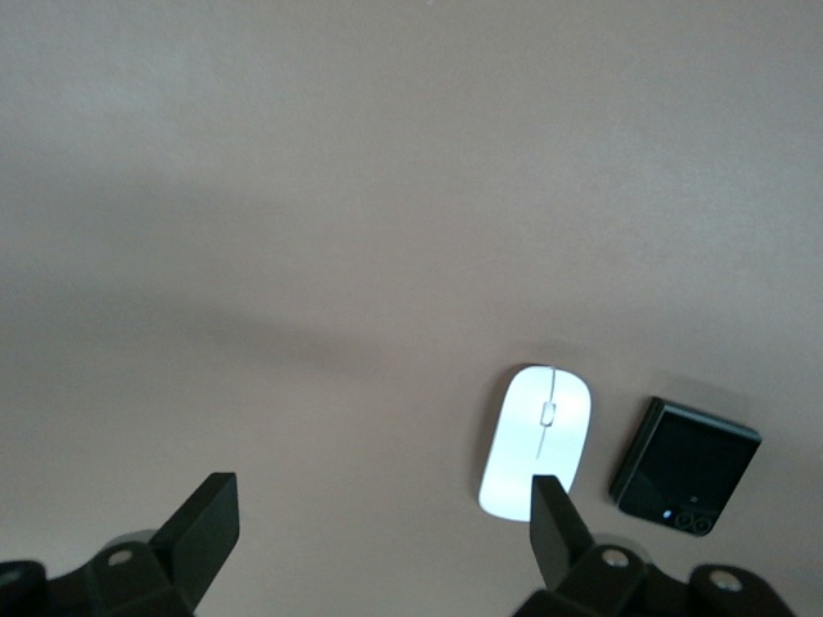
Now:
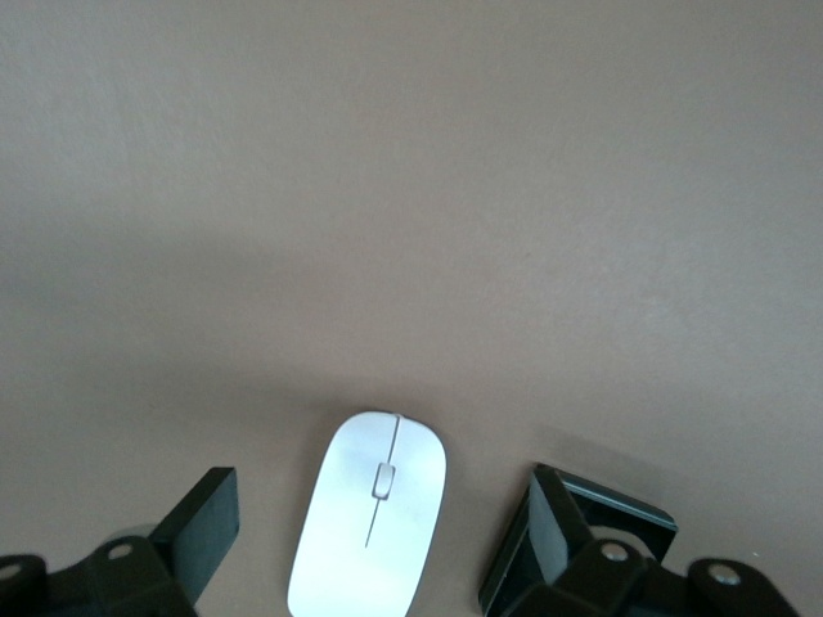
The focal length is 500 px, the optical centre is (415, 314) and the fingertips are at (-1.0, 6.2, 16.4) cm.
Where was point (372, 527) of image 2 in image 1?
[541, 445]
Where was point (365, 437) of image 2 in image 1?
[532, 385]
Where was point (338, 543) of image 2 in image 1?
[518, 456]
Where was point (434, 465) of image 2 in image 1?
[582, 402]
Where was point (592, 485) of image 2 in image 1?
[695, 410]
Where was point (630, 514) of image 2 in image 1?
[724, 431]
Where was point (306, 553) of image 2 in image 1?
[495, 464]
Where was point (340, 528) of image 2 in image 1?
[518, 447]
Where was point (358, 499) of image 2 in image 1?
[530, 427]
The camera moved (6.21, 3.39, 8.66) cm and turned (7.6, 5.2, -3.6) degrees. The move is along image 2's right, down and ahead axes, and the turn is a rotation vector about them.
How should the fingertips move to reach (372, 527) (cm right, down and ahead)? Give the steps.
Same point in image 1: (541, 445)
Lens distortion: small
Without the rotation = (541, 445) rotated by (-7.6, -5.2, 3.6) degrees = (488, 522)
Shift in x = 488 - 372 = 116 px
Pixels from centre = 488 - 415 = 73 px
Depth = (focal length × move right - pixels from centre × move ahead) / shift = (500 × 6.21 - 73 × 8.66) / 116 = (3105 - 632.18) / 116 = 2472.82 / 116 = 21.3 cm
Right of the camera = (x - centre x) × depth / focal length = (372 - 415) × 21.3 / 500 = -1.8 cm
Down from the camera = (y - centre y) × depth / focal length = (527 - 314) × 21.3 / 500 = 9.1 cm
From the fingertips = (right, down, depth) - fingertips = (-1.8, 9.1, 21.3) - (-1.0, 6.2, 16.4) = (-0.8, 2.9, 4.9) cm
Between the fingers? no
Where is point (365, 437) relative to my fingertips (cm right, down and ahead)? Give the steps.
Same point in image 1: (532, 385)
Lens distortion: small
Without the rotation = (532, 385) rotated by (-7.6, -5.2, 3.6) degrees = (481, 459)
Shift in x = 481 - 365 = 116 px
Pixels from centre = 481 - 415 = 66 px
Depth = (focal length × move right - pixels from centre × move ahead) / shift = (500 × 6.21 - 66 × 8.66) / 116 = (3105 - 571.56) / 116 = 2533.44 / 116 = 21.8 cm
Right of the camera = (x - centre x) × depth / focal length = (365 - 415) × 21.8 / 500 = -2.2 cm
Down from the camera = (y - centre y) × depth / focal length = (437 - 314) × 21.8 / 500 = 5.4 cm
From the fingertips = (right, down, depth) - fingertips = (-2.2, 5.4, 21.8) - (-1.0, 6.2, 16.4) = (-1.2, -0.8, 5.4) cm
Between the fingers? no
